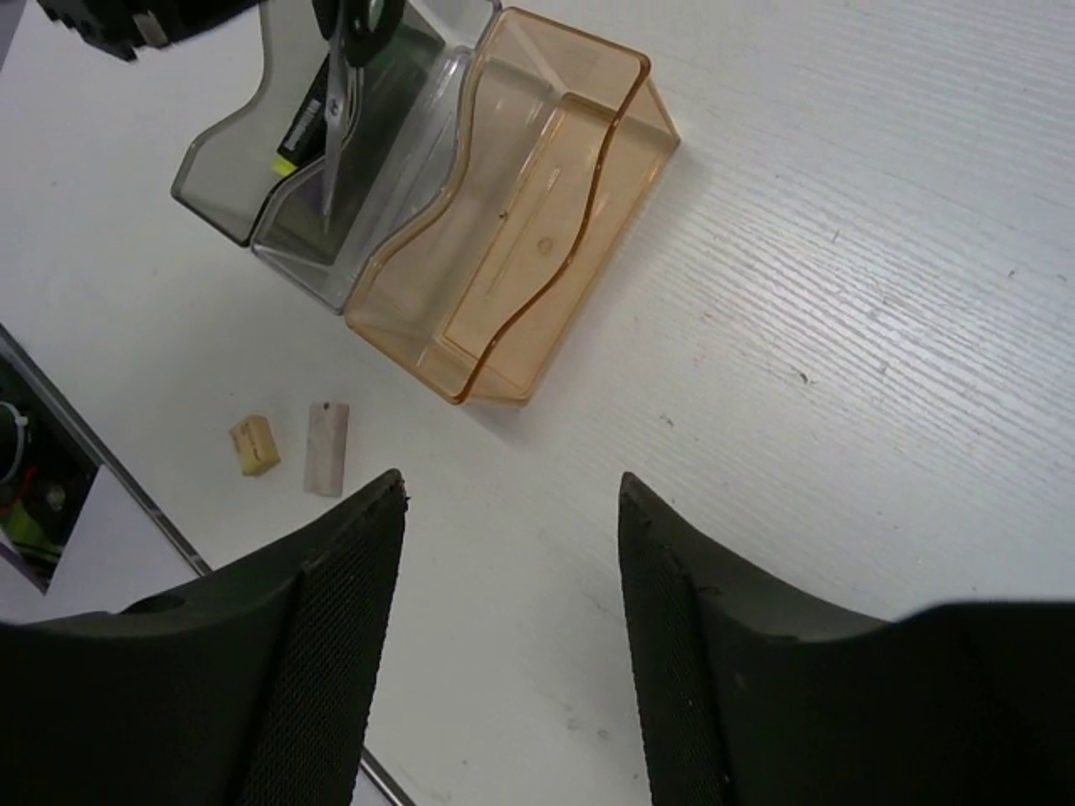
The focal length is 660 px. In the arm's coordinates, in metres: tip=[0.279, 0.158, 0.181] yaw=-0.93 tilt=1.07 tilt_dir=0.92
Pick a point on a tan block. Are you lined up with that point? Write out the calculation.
Tan block: at (252, 447)
Going straight down, the gripper lands at: (688, 489)
Gap right in the image ≈ -0.268 m
Gap up in the image ≈ 0.022 m
Image right, in the arm's axes = (cos(yaw), sin(yaw)) = (cos(-0.93), sin(-0.93)) = (0.598, -0.802)
Image up, in the arm's axes = (-sin(yaw), cos(yaw)) = (0.802, 0.598)
Move = gap right × image right + gap up × image up = -0.268 × (0.598, -0.802) + 0.022 × (0.802, 0.598) = (-0.143, 0.228) m
Target = tip + move = (0.279, 0.158) + (-0.143, 0.228) = (0.136, 0.386) m
Distance to move = √((-0.143)² + 0.228²) = 0.269 m
Lined up (within 0.02 m)? 0.269 ≥ 0.02, so no
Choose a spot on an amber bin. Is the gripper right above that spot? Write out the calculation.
Amber bin: at (523, 251)
Going straight down, the gripper lands at: (688, 489)
Gap right in the image ≈ -0.084 m
Gap up in the image ≈ 0.123 m
Image right, in the arm's axes = (cos(yaw), sin(yaw)) = (cos(-0.93), sin(-0.93)) = (0.598, -0.802)
Image up, in the arm's axes = (-sin(yaw), cos(yaw)) = (0.802, 0.598)
Move = gap right × image right + gap up × image up = -0.084 × (0.598, -0.802) + 0.123 × (0.802, 0.598) = (0.048, 0.141) m
Target = tip + move = (0.279, 0.158) + (0.048, 0.141) = (0.327, 0.299) m
Distance to move = √(0.048² + 0.141²) = 0.149 m
Lined up (within 0.02 m)? 0.149 ≥ 0.02, so no
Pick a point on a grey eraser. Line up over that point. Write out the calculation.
Grey eraser: at (326, 447)
Going straight down, the gripper lands at: (688, 489)
Gap right in the image ≈ -0.208 m
Gap up in the image ≈ 0.022 m
Image right, in the arm's axes = (cos(yaw), sin(yaw)) = (cos(-0.93), sin(-0.93)) = (0.598, -0.802)
Image up, in the arm's axes = (-sin(yaw), cos(yaw)) = (0.802, 0.598)
Move = gap right × image right + gap up × image up = -0.208 × (0.598, -0.802) + 0.022 × (0.802, 0.598) = (-0.107, 0.180) m
Target = tip + move = (0.279, 0.158) + (-0.107, 0.180) = (0.172, 0.338) m
Distance to move = √((-0.107)² + 0.180²) = 0.209 m
Lined up to begin with (within 0.02 m)? 0.209 ≥ 0.02, so no
